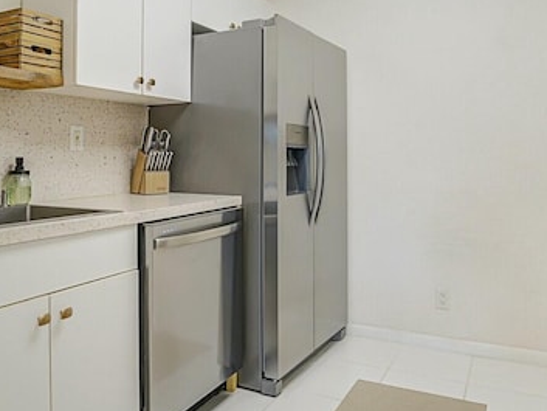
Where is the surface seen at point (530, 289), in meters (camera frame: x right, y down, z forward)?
(1.43, 0.46, 2.57)

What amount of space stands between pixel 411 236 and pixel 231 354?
4.17ft

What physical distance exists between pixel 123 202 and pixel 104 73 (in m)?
0.54

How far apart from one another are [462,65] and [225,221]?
1630 mm

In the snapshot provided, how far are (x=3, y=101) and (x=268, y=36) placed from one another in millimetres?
1133

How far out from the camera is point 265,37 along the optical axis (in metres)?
2.18

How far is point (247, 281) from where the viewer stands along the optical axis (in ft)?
7.69

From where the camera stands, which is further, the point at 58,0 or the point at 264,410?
the point at 264,410

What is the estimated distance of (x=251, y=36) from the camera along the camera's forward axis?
2.21 meters

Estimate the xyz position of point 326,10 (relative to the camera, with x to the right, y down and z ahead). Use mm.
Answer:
(347, -1275, 3002)

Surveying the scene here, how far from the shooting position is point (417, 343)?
2.89m

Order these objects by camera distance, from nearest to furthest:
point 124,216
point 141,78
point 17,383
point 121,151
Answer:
point 17,383
point 124,216
point 141,78
point 121,151

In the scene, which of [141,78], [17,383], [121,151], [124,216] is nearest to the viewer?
[17,383]

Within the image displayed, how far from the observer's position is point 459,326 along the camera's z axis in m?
2.78

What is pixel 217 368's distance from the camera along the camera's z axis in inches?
87.4

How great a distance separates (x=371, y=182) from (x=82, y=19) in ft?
6.01

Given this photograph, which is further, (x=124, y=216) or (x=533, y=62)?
(x=533, y=62)

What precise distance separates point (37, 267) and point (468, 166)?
220 centimetres

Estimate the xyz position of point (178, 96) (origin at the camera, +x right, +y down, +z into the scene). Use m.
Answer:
(-0.46, -0.54, 2.35)

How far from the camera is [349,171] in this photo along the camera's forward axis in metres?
3.02

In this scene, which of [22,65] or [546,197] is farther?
[546,197]

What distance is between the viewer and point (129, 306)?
1.81m

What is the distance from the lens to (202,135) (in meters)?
2.41
